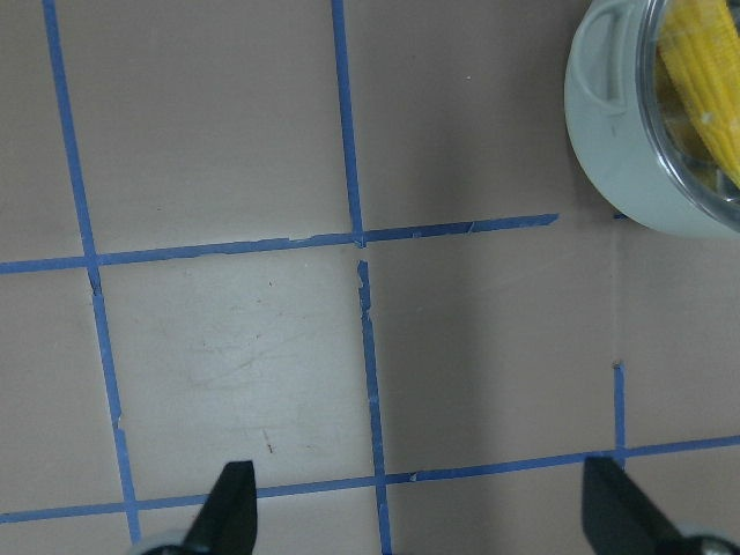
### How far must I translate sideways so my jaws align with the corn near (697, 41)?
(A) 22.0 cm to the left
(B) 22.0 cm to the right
B

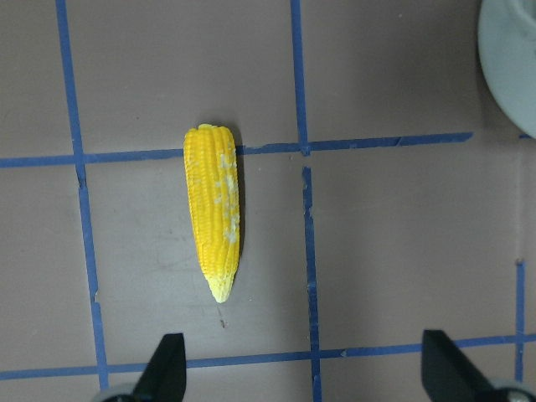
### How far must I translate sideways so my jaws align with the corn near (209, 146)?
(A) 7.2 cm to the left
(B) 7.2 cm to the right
A

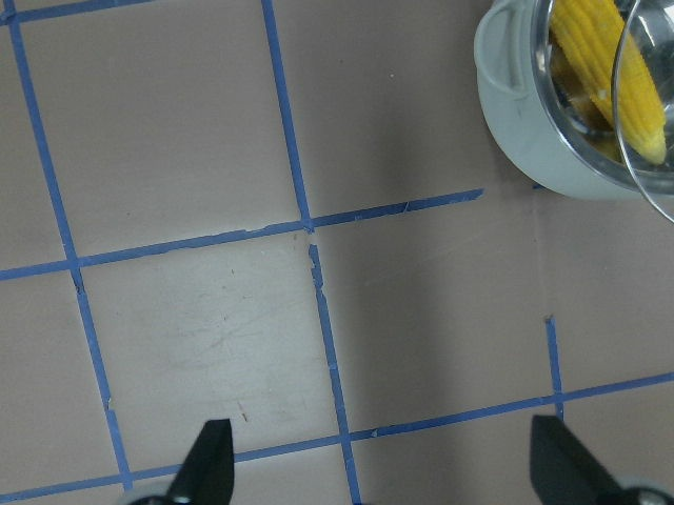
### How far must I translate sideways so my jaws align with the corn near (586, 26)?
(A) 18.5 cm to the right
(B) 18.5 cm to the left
A

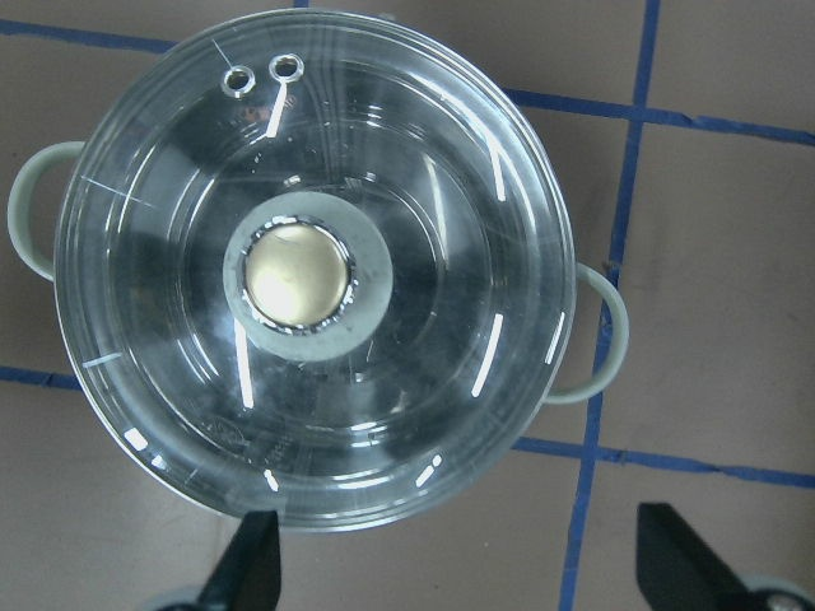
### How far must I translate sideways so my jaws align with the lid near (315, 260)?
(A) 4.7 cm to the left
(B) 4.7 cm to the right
A

